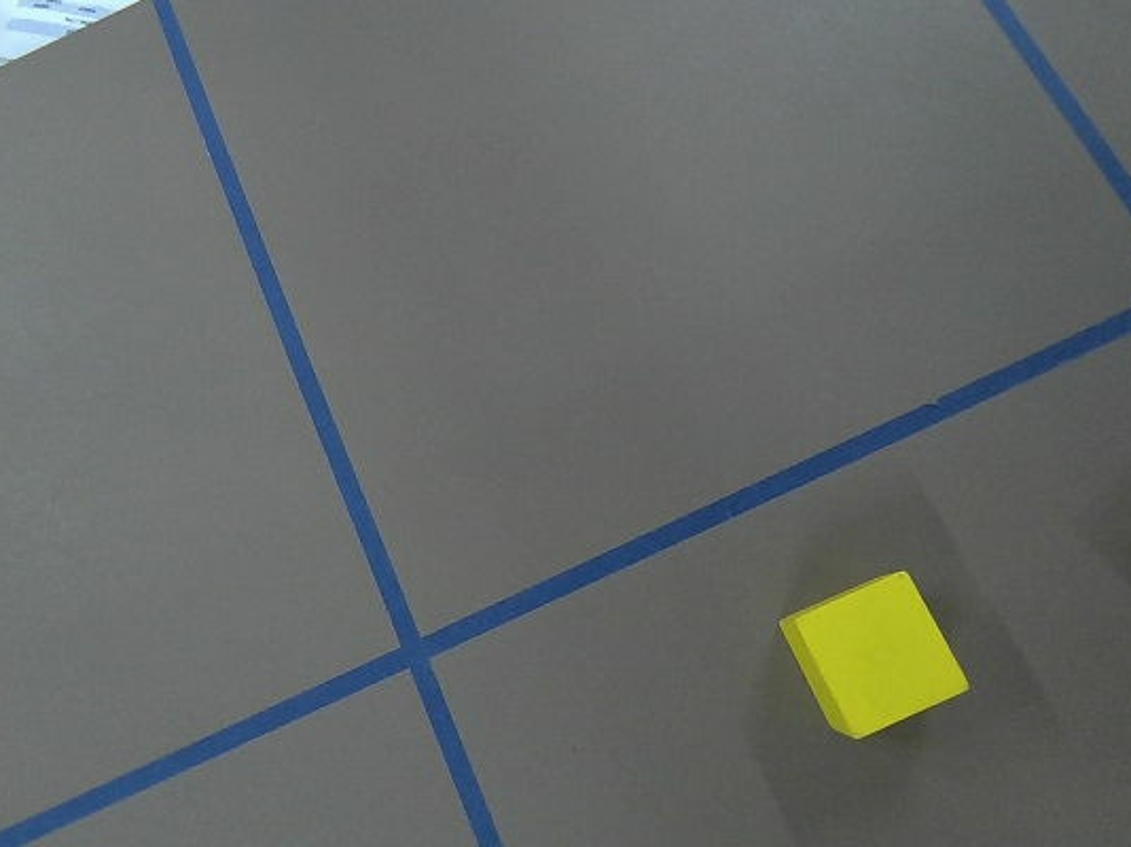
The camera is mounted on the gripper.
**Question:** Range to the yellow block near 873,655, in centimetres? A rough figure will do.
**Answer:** 39

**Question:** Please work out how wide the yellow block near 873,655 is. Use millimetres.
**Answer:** 55

